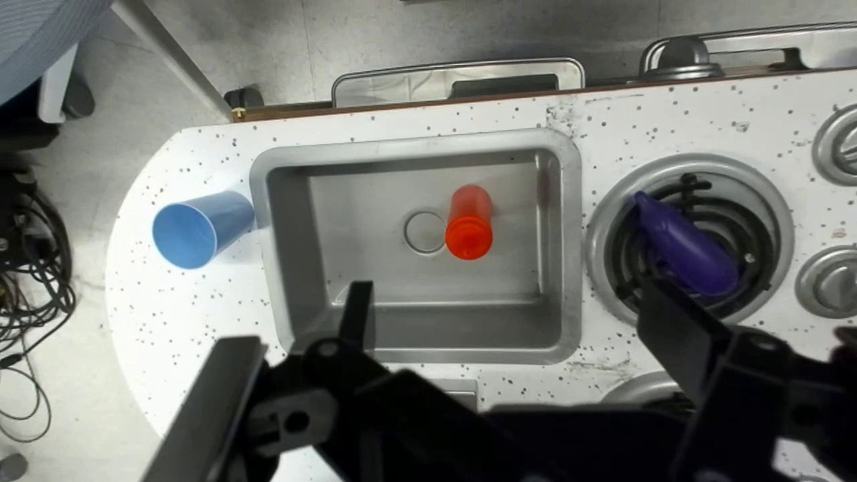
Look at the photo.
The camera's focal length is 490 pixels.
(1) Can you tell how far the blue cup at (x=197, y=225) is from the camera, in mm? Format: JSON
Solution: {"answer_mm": 338}
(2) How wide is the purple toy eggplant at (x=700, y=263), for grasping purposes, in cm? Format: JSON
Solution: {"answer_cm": 2.7}
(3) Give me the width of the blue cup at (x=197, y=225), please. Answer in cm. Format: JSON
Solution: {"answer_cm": 4.2}
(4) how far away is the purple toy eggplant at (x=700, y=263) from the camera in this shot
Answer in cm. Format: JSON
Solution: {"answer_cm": 29.3}
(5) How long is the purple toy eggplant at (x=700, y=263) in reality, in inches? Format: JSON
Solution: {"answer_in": 2.9}
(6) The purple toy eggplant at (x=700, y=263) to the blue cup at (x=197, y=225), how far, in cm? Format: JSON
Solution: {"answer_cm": 32.5}
